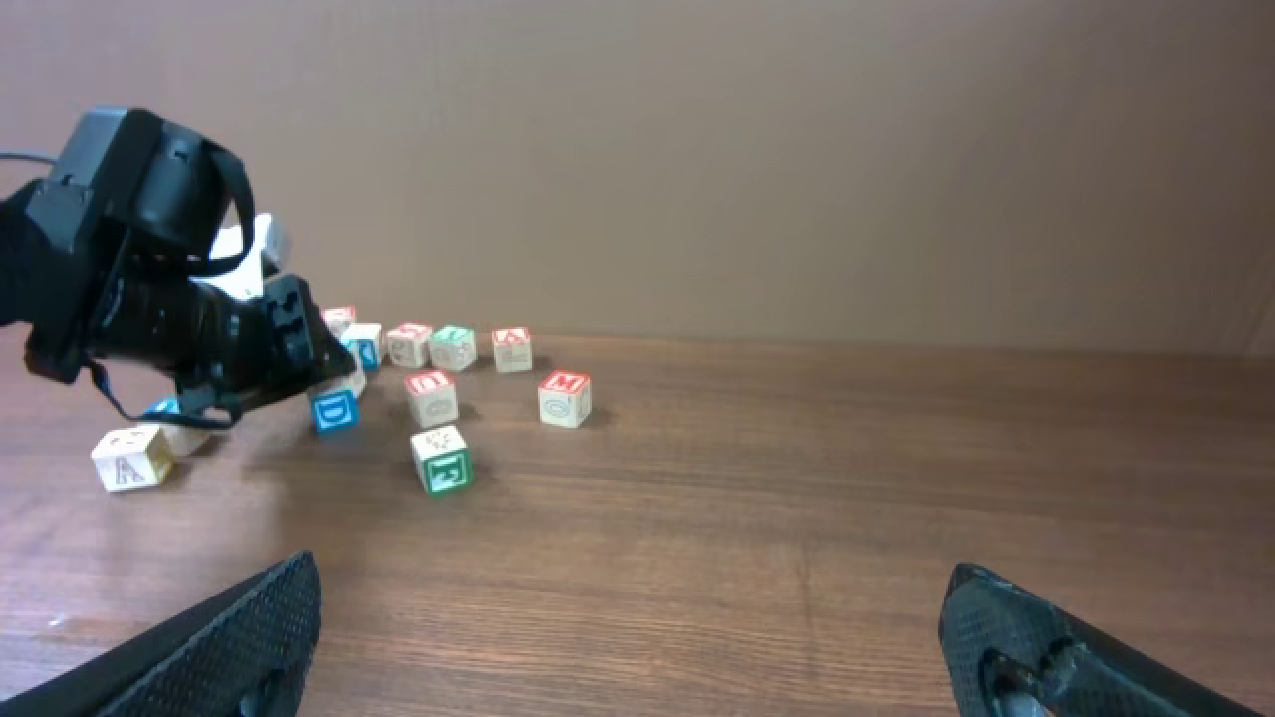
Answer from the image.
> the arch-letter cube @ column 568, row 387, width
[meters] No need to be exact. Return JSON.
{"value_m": 0.04}
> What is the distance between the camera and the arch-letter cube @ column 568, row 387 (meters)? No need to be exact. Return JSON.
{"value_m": 0.48}
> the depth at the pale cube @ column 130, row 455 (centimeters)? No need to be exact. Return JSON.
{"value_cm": 41}
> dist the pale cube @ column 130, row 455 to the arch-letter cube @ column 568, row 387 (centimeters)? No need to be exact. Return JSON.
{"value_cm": 28}
